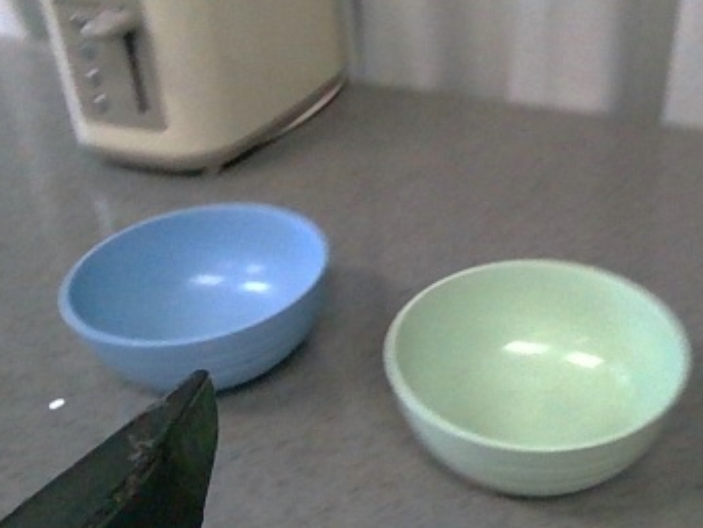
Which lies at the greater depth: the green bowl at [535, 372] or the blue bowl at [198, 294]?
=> The blue bowl
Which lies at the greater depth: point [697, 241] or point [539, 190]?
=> Point [539, 190]
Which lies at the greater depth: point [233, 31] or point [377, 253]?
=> Point [233, 31]
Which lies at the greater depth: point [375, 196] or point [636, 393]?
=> Point [375, 196]
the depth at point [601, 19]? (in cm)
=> 67.2 cm
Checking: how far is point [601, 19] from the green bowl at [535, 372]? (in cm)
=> 38.6 cm
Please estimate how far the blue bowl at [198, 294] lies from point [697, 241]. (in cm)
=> 32.5 cm
